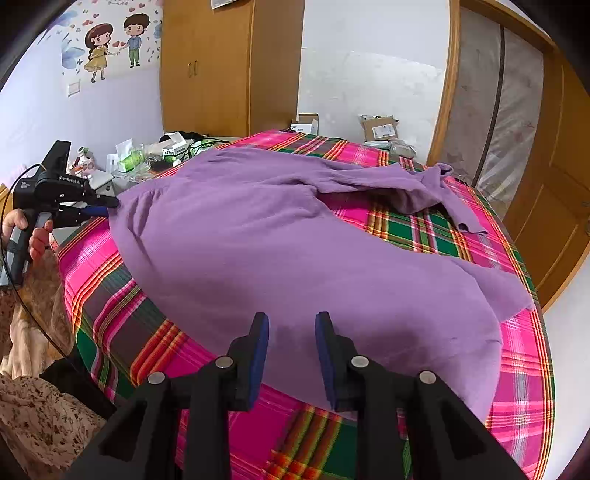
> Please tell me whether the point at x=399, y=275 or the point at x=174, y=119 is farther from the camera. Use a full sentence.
Between the point at x=399, y=275 and the point at x=174, y=119, the more distant from the lens is the point at x=174, y=119.
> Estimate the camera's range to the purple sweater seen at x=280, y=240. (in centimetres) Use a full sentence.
From the lens, the purple sweater seen at x=280, y=240 is about 24.2 centimetres away.
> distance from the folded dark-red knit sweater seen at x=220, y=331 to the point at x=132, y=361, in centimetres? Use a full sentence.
This photo doesn't show any folded dark-red knit sweater.
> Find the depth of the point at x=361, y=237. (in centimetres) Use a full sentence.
Seen from the camera, the point at x=361, y=237 lies at a depth of 25.6 centimetres.
